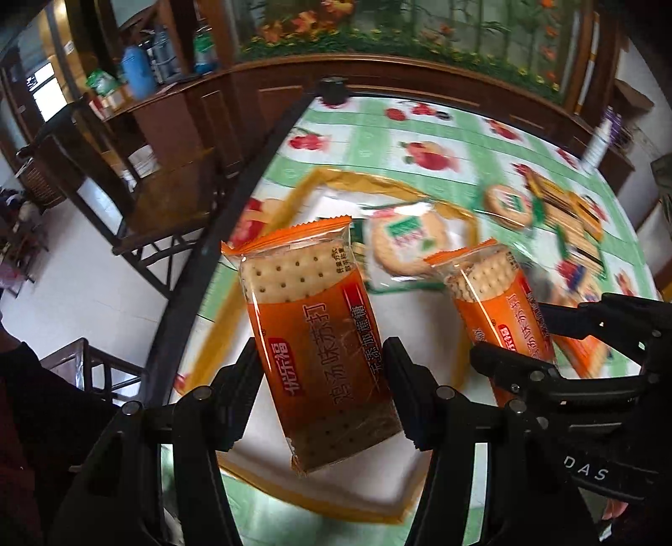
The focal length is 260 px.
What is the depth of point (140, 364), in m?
0.899
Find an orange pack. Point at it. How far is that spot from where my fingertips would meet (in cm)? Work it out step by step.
Where the fingertips would meet: at (323, 343), depth ≈ 13.1 cm
Orange pack: at (309, 308), depth ≈ 10.9 cm
Forward = object depth - fingertip depth = 10.9 - 13.1 = -2.2 cm
Right of the fingertips ≈ -0.6 cm
Down from the fingertips ≈ -2.1 cm
Straight-line distance = √(forward² + right² + down²) = √((-2.2)² + (-0.6)² + (-2.1)²) = 3.1 cm
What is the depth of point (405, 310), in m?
0.216
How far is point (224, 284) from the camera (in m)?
0.229
